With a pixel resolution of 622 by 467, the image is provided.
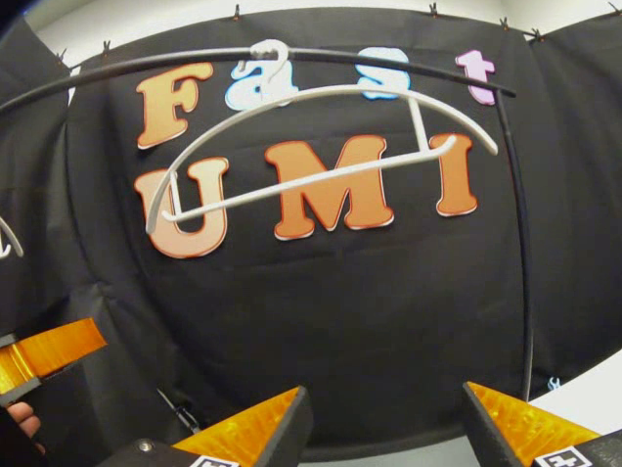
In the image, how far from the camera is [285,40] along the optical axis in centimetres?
95.3

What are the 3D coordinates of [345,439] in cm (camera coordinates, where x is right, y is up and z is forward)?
(8.8, -91.3, 98.3)

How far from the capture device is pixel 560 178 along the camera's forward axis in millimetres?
1048

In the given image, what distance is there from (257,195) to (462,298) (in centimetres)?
90.1

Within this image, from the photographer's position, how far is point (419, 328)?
95.7 cm

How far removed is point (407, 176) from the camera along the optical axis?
0.98 m

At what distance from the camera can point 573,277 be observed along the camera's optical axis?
3.354 feet

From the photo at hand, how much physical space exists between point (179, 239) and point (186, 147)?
0.33 m

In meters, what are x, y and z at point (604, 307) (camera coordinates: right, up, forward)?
(1.201, -0.346, 0.835)

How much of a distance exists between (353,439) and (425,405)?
33.2 centimetres

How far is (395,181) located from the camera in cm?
97.7

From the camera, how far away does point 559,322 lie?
3.315 feet

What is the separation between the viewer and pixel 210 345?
0.95m

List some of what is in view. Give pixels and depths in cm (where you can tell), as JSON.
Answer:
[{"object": "hanger", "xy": [322, 149]}, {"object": "rail", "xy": [206, 56], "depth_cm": 30.0}]

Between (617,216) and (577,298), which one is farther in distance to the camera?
(577,298)

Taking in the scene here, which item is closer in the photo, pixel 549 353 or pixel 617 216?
pixel 617 216

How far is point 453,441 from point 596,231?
118.5 centimetres
